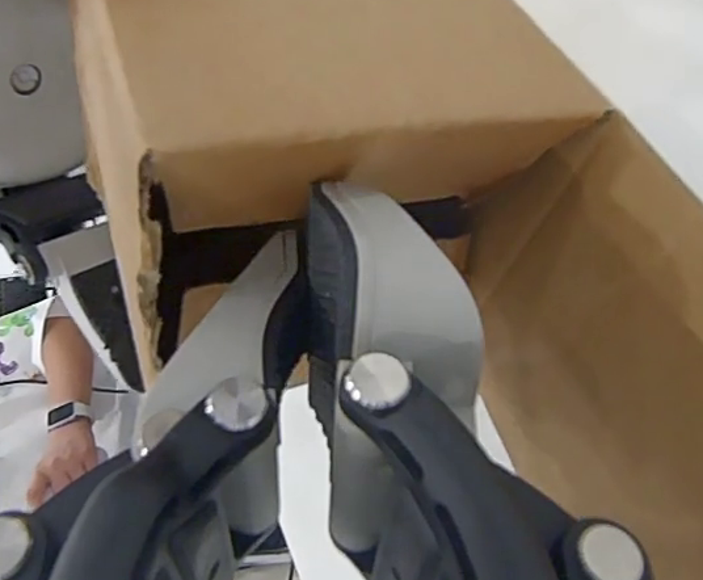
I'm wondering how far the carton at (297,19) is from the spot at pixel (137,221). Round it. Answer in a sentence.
The spot at pixel (137,221) and the carton at (297,19) are 0.05 meters apart.
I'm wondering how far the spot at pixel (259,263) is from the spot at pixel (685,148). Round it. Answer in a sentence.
The spot at pixel (685,148) and the spot at pixel (259,263) are 0.08 meters apart.
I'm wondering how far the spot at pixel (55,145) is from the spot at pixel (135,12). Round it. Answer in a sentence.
The spot at pixel (135,12) and the spot at pixel (55,145) are 0.08 meters apart.
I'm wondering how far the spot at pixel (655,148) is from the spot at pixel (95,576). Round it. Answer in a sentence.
The spot at pixel (95,576) and the spot at pixel (655,148) are 0.10 meters apart.
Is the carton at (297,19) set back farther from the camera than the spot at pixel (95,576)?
yes
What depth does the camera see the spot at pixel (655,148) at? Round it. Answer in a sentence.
The spot at pixel (655,148) sits 0.10 meters from the camera.
